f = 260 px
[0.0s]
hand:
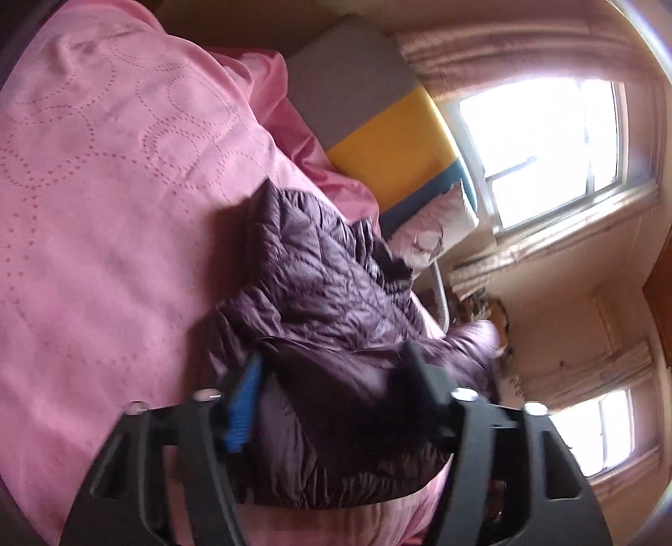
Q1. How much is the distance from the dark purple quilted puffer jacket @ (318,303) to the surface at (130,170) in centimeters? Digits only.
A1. 20.8

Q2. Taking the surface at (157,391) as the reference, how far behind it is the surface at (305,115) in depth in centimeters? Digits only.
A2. 65.0

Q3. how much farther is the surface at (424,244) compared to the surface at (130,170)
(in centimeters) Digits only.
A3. 97.1

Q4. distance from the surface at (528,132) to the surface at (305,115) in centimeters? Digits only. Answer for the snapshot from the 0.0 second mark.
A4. 132.7

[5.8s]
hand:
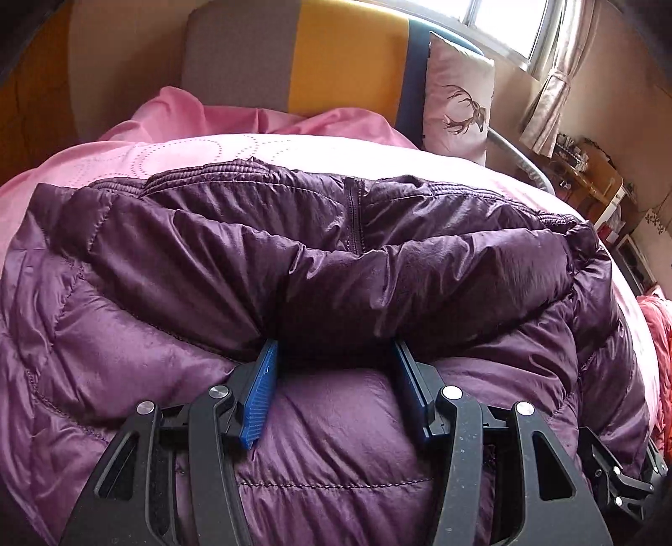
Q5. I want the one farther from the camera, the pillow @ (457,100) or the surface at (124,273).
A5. pillow @ (457,100)

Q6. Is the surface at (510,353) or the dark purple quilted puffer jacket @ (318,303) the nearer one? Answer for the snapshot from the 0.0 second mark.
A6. dark purple quilted puffer jacket @ (318,303)

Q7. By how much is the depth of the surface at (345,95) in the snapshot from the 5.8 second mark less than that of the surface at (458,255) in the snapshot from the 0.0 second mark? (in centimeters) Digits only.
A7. 106.6

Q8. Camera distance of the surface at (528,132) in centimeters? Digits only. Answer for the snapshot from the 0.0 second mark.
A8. 105.4

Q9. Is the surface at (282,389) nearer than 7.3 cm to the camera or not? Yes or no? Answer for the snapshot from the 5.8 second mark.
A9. No

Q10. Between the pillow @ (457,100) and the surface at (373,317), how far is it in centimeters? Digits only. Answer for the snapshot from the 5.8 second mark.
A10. 91.4

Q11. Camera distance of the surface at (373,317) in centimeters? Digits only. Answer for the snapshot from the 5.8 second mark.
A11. 10.9

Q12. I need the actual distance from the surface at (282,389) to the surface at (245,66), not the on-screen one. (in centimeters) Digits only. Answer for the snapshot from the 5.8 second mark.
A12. 89.3

